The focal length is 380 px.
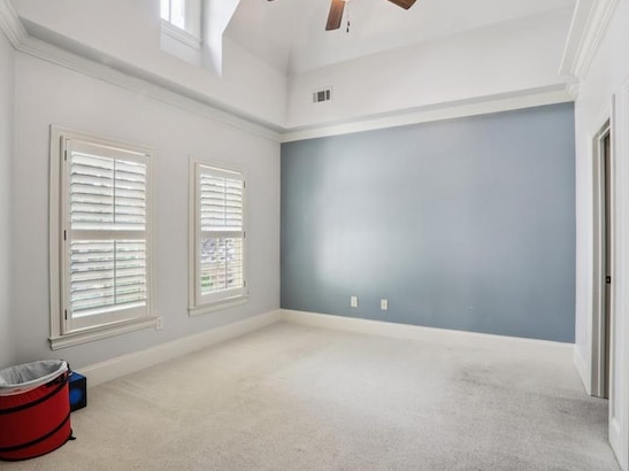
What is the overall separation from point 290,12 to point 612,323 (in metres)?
4.42

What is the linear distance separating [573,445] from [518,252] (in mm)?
2216

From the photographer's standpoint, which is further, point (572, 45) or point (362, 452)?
point (572, 45)

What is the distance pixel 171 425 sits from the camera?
2494 millimetres

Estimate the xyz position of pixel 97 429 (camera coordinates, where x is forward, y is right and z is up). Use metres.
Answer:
(2.44, -1.42, -1.26)

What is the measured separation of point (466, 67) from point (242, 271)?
11.4ft

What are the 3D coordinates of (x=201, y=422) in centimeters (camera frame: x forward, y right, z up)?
(255, -76, -126)

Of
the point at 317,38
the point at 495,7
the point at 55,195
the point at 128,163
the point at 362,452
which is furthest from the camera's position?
the point at 317,38

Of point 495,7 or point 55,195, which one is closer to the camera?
point 55,195

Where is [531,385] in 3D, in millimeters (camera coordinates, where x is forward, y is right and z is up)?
(3301, 1815, -1258)

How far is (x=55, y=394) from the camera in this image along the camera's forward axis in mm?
2253

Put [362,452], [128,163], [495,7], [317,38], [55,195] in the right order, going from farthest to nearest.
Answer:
[317,38], [495,7], [128,163], [55,195], [362,452]

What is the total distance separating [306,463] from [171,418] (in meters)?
1.04

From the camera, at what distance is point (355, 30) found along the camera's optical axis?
463 centimetres

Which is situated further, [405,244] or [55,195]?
[405,244]

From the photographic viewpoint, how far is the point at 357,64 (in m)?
4.83

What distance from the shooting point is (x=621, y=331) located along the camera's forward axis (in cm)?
216

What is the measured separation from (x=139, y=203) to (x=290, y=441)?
2.40 m

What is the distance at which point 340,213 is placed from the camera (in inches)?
205

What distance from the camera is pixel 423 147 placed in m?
4.69

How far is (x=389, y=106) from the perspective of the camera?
15.2 ft

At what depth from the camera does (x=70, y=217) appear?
9.62 ft

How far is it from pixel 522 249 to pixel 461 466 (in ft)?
8.92
